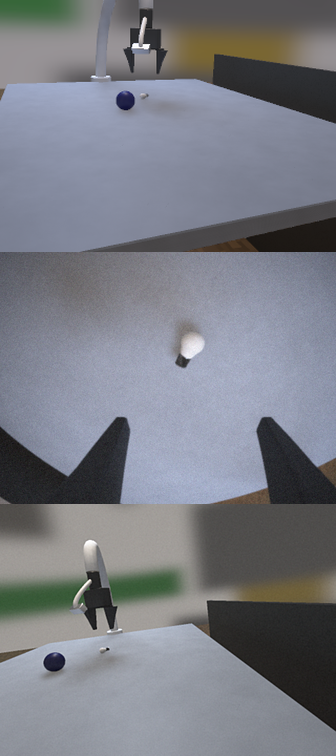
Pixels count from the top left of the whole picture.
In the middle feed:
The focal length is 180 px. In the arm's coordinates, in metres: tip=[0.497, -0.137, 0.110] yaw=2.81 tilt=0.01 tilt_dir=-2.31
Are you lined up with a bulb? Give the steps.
Bulb: pixel (189, 348)
Spot straight below the gripper: (189, 358)
Gap right in the image ≈ -0.001 m
Gap up in the image ≈ 0.020 m
Image right, in the arm's axes = (cos(yaw), sin(yaw)) = (cos(2.81), sin(2.81)) = (-0.946, 0.326)
Image up, in the arm's axes = (-sin(yaw), cos(yaw)) = (-0.326, -0.946)
Move = gap right × image right + gap up × image up = -0.001 × (-0.946, 0.326) + 0.020 × (-0.326, -0.946) = (-0.006, -0.019) m
Goal = tip + move = (0.497, -0.137) + (-0.006, -0.019) = (0.491, -0.156) m
Length of the move = √((-0.006)² + (-0.019)²) = 0.01992 m
Lined up (within 0.02 m)? 0.01992 < 0.02, so yes
